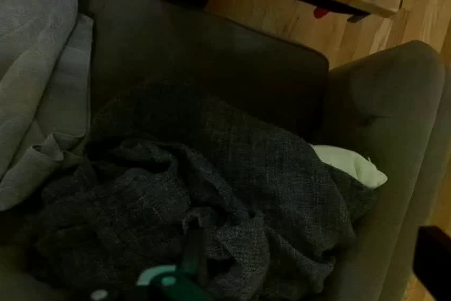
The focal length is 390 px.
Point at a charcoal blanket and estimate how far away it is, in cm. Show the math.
Position in the image: (237, 176)
Edge pixels: (84, 160), (320, 292)
Apparent span = sqrt((320 - 84)^2 + (292 - 160)^2) = 270 px
Actual span ≈ 43.8 cm
Distance from the camera = focal length * actual span / apparent span = 390 * 43.8 / 270 = 63.3 cm
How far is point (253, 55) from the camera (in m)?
0.833
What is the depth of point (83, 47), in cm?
72.0
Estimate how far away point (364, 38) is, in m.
1.385
